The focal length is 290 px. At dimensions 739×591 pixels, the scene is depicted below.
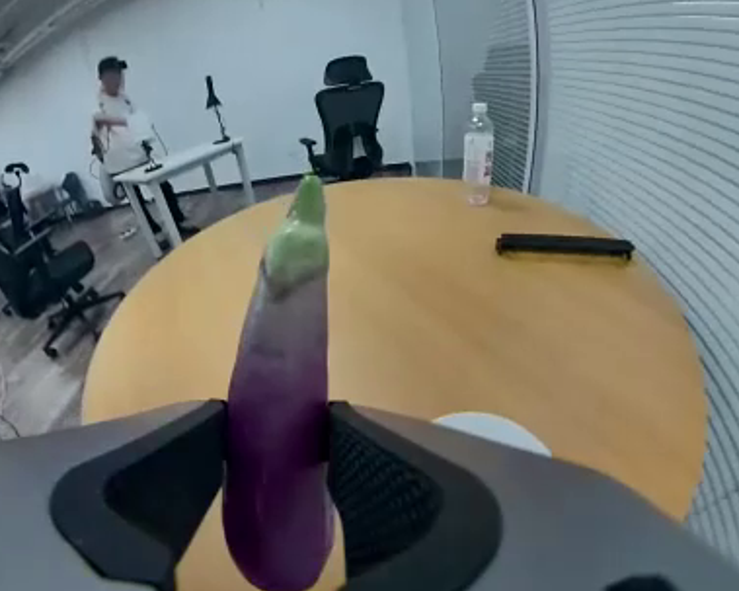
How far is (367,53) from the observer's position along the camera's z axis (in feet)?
7.400

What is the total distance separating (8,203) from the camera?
3.792 feet

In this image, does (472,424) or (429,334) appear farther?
(429,334)

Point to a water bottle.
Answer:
[474,153]

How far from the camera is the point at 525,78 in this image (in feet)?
2.472

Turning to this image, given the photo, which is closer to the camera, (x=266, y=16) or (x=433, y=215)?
(x=433, y=215)

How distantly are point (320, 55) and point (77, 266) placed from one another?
2.708 metres

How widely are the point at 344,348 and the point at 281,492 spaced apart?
0.264 m

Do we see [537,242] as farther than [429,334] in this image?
Yes

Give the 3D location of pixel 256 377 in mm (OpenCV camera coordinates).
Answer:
(-41, 32, 104)

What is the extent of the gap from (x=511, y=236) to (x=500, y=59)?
80.5 centimetres

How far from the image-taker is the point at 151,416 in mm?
74

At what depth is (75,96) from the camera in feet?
6.284

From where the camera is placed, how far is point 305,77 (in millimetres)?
2358

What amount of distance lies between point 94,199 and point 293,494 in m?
4.847

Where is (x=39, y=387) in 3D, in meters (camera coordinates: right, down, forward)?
(-1.808, 0.622, 1.002)

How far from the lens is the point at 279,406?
0.105 m

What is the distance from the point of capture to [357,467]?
0.093 m

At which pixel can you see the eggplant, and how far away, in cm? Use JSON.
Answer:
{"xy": [283, 412], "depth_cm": 10.5}
